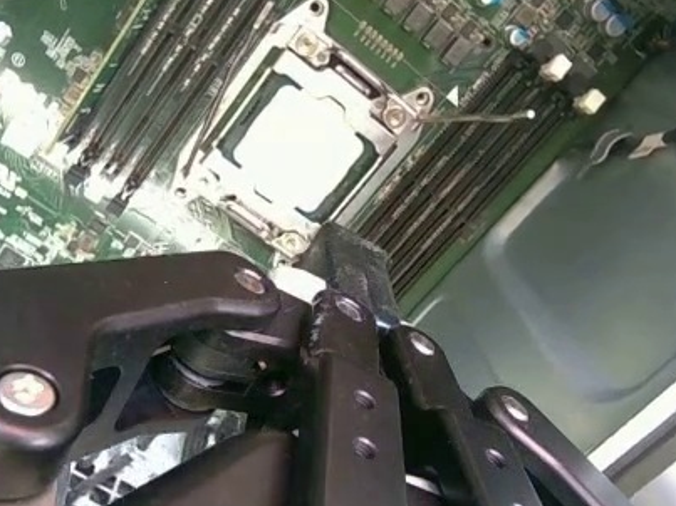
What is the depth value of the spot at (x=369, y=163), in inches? 11.3
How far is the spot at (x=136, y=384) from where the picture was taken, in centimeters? 10.4
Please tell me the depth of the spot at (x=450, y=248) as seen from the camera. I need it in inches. 12.2
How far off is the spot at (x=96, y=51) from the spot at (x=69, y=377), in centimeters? 22.7
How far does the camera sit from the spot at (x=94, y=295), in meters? 0.088
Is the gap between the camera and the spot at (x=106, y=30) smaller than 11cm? nope
